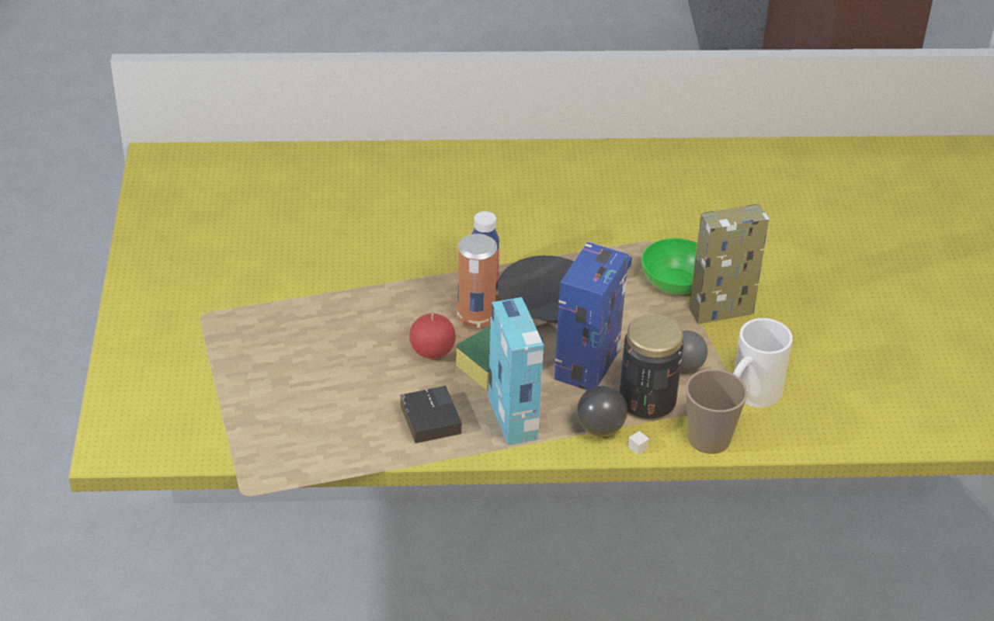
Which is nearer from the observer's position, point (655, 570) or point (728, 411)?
point (728, 411)

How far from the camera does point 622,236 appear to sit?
265.0 centimetres

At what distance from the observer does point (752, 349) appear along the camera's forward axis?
2.323 meters

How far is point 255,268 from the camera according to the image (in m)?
2.573

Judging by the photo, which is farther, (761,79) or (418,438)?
(761,79)

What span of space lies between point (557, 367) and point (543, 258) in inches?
9.50

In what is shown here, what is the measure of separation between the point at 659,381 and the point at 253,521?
1250 millimetres

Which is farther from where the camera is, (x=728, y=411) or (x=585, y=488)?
(x=585, y=488)

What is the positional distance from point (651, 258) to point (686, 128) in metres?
0.340

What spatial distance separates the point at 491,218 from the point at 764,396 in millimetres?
451

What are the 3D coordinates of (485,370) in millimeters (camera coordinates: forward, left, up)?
(2371, 15, -80)

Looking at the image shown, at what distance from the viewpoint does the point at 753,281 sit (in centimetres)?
247.9

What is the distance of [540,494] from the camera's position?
3.385 meters

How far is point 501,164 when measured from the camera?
2776 mm

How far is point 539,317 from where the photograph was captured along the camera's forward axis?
8.146 feet

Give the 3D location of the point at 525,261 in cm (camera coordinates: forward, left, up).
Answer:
(257.5, -4.1, 7.0)

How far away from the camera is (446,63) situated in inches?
107.29

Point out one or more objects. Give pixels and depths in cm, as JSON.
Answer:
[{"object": "cup", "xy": [714, 409], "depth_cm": 233.9}, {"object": "box", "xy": [430, 414], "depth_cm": 232.7}]
